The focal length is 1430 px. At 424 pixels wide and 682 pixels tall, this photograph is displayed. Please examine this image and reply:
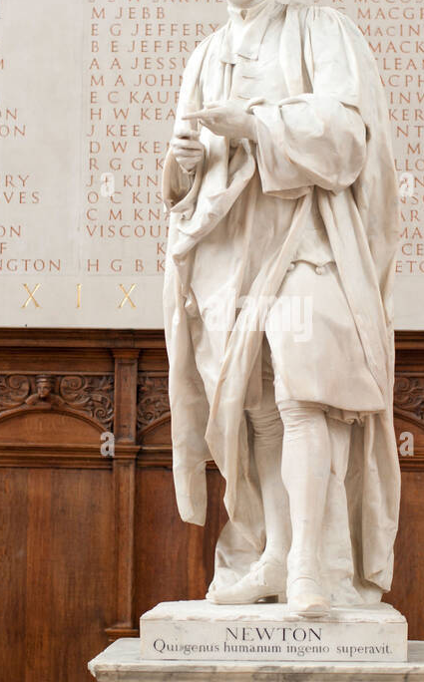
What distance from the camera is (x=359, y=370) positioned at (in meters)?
3.56

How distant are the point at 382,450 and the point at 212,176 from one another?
33.0 inches

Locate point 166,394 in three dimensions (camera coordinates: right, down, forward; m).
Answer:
(-0.21, 0.24, 6.44)

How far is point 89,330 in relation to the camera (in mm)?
6421

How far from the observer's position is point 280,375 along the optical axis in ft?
11.6

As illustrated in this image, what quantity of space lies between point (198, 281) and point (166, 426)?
276cm

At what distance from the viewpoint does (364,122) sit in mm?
3691

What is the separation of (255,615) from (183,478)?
54 centimetres

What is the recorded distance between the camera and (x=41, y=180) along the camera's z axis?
6662mm

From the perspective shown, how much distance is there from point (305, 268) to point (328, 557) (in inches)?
29.1

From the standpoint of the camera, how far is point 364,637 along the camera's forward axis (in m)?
3.39

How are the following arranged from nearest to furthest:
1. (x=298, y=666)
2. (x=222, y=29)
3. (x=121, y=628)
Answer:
1. (x=298, y=666)
2. (x=222, y=29)
3. (x=121, y=628)

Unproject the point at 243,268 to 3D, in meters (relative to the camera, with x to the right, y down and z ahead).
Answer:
(0.08, -0.18, 3.65)

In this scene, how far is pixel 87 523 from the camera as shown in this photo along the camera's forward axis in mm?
6397

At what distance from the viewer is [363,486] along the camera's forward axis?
3.70 metres

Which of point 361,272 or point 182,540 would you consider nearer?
point 361,272

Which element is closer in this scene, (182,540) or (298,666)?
(298,666)

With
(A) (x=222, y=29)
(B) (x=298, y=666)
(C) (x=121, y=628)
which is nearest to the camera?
(B) (x=298, y=666)

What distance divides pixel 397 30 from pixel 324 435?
3.61 m

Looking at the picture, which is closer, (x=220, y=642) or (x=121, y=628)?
(x=220, y=642)

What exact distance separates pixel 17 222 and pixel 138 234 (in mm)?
560

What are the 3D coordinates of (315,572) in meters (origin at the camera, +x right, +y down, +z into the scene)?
(0.25, 0.57, 3.48)

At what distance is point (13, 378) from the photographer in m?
6.50
